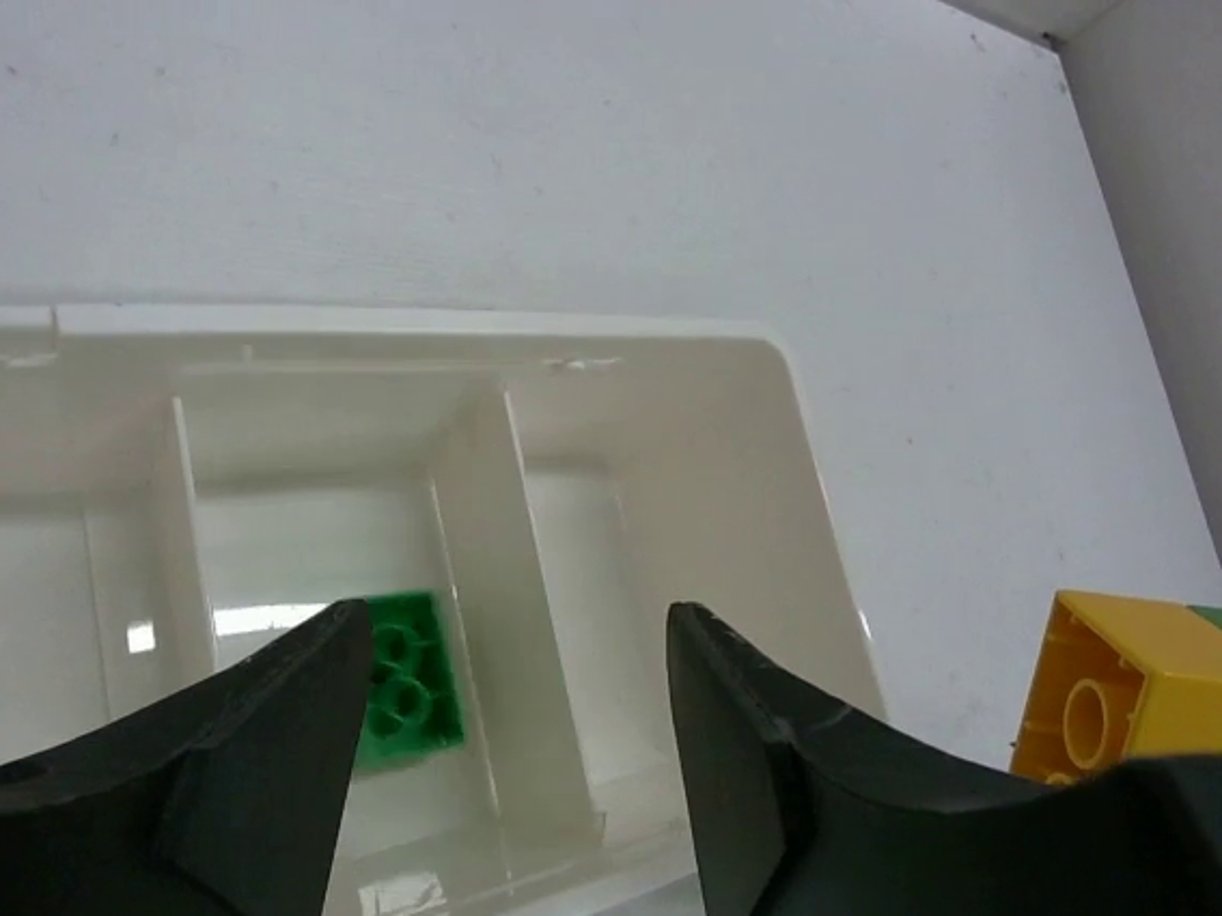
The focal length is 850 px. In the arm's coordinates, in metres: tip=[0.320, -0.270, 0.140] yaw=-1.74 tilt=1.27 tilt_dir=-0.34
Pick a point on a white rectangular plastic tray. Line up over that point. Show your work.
White rectangular plastic tray: pixel (119, 494)
Where the gripper would land: (347, 708)
Gap right in the image ≈ -0.072 m
Gap up in the image ≈ 0.057 m
Image right, in the arm's axes = (cos(yaw), sin(yaw)) = (cos(-1.74), sin(-1.74)) = (-0.168, -0.986)
Image up, in the arm's axes = (-sin(yaw), cos(yaw)) = (0.986, -0.168)
Move = gap right · image right + gap up · image up = -0.072 · (-0.168, -0.986) + 0.057 · (0.986, -0.168) = (0.068, 0.061) m
Goal = tip + move = (0.320, -0.270) + (0.068, 0.061) = (0.388, -0.209) m
Distance to move = √(0.068² + 0.061²) = 0.091 m
Lined up before the move (within 0.02 m)? 0.091 ≥ 0.02, so no
